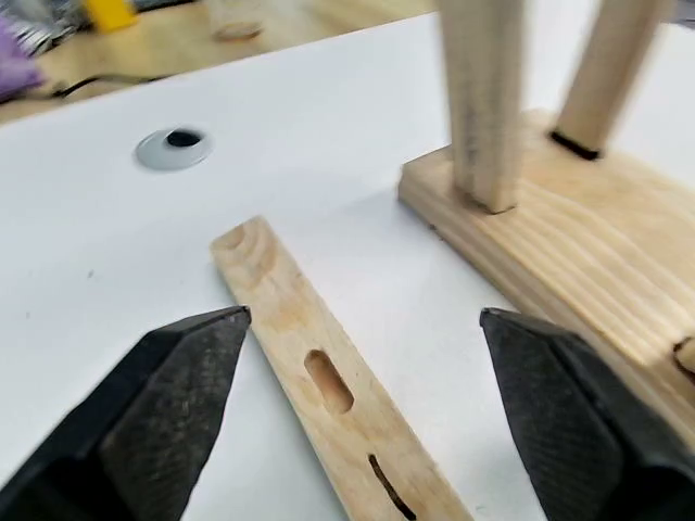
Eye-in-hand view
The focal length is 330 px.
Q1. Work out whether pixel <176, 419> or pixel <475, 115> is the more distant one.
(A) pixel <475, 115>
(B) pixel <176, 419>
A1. (A)

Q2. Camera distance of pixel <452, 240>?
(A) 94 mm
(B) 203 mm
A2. (B)

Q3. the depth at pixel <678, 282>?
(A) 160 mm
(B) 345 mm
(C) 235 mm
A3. (A)

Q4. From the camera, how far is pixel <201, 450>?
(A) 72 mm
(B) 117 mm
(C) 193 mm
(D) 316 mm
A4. (A)

